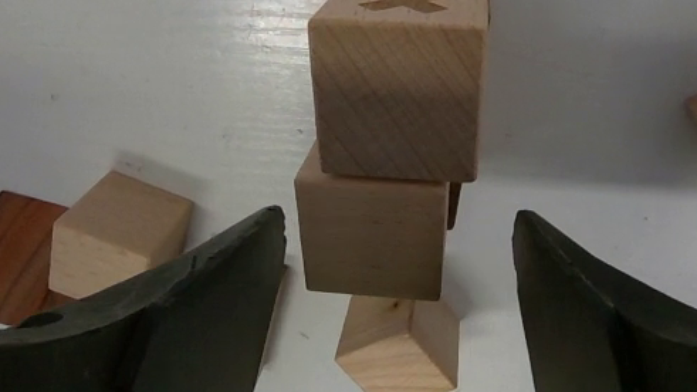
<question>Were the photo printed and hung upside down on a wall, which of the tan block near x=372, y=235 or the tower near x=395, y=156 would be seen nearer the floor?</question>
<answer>the tower</answer>
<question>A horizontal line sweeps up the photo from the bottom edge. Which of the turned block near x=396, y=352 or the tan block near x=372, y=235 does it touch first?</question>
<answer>the turned block</answer>
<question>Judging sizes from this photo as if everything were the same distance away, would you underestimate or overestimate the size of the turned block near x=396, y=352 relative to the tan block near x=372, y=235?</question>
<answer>underestimate</answer>
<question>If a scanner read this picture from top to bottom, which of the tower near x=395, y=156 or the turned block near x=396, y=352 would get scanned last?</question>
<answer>the turned block</answer>
